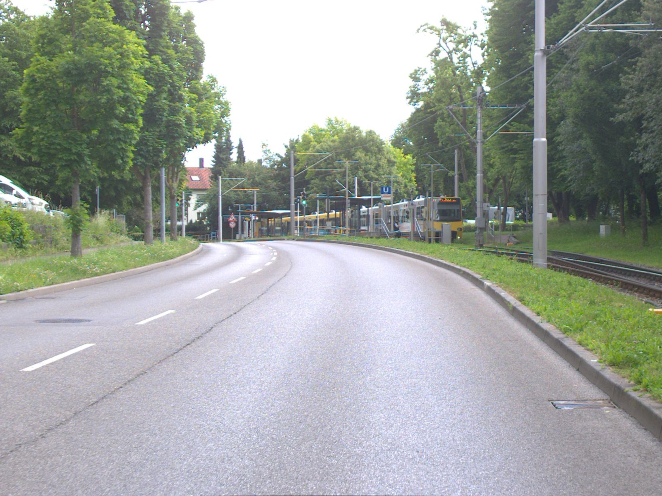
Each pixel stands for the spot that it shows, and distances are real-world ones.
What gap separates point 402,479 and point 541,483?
0.81 meters

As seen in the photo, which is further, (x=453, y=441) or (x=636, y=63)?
(x=636, y=63)

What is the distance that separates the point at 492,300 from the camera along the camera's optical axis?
2431 centimetres

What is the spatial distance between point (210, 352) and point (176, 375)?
2.27 meters

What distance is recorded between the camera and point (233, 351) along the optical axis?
16.0 m

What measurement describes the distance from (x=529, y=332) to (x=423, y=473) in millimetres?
9801

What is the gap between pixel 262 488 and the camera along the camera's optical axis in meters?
7.92

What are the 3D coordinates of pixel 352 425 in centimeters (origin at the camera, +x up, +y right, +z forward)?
(-128, 16, 1036)

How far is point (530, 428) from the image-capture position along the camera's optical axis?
1022cm

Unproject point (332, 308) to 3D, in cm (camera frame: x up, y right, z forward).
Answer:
(-98, 2, 2319)

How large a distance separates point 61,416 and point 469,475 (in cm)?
359

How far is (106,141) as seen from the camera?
1474 inches

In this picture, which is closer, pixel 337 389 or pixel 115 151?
pixel 337 389

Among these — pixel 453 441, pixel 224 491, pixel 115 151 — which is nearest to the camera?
pixel 224 491

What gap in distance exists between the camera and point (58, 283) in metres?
29.1

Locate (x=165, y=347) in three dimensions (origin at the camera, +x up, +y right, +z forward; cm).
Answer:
(-115, -192, 1643)

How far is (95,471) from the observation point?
841cm

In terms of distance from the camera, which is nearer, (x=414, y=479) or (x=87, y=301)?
(x=414, y=479)

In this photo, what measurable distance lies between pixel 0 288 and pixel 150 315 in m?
4.28

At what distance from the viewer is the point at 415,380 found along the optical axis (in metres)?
13.1

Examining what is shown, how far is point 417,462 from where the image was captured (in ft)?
28.8

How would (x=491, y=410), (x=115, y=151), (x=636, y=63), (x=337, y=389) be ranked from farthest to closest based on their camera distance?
(x=636, y=63), (x=115, y=151), (x=337, y=389), (x=491, y=410)

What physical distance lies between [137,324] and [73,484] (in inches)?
477
